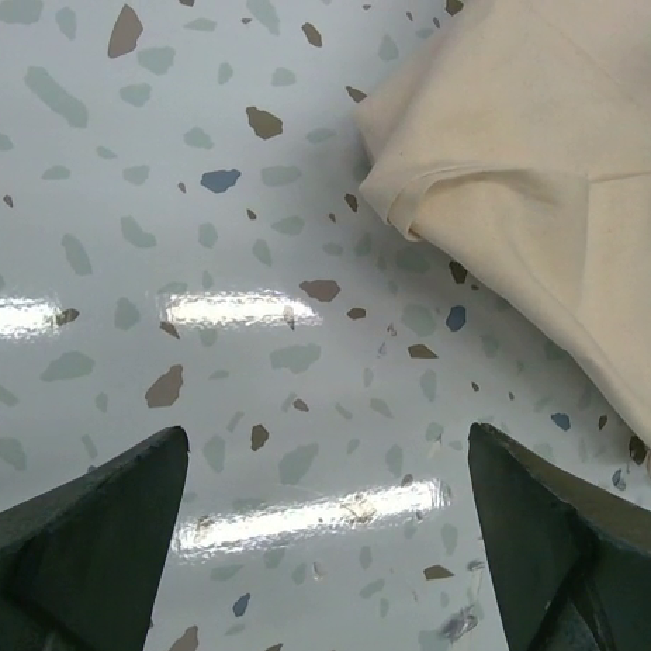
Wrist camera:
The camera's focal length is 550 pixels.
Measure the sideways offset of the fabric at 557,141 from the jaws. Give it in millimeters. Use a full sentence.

The horizontal offset in the image from the tool tip to the fabric at 557,141 is 99 mm to the right.

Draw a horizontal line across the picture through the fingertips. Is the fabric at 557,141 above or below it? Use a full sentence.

In the picture, the fabric at 557,141 is above the fingertips.

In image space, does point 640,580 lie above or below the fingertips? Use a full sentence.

Point 640,580 appears below the fingertips in the picture.

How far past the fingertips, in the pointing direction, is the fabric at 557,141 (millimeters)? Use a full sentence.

In the gripper's forward direction, the gap from the tips to the fabric at 557,141 measures 151 mm.

